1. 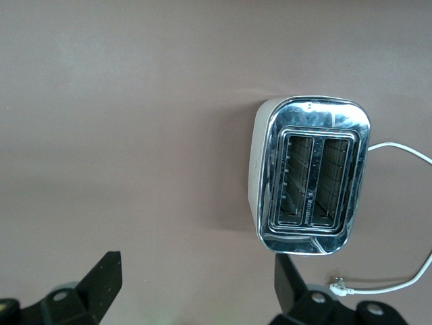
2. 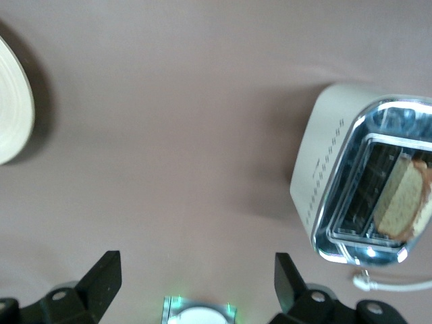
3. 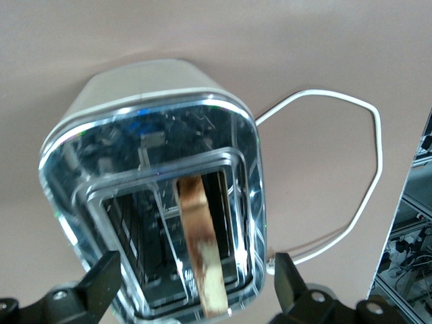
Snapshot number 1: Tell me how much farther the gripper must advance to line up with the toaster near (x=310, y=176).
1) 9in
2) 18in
1) 9in
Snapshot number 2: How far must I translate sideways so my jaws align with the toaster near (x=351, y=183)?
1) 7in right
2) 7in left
1) 7in right
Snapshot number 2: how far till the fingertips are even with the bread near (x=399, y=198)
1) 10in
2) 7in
2) 7in
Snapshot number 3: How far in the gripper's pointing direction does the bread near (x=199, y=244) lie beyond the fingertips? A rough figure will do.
1in
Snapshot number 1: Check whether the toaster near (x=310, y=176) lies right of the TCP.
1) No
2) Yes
2) Yes
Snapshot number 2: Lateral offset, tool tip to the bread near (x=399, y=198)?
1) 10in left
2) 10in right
2) 10in right
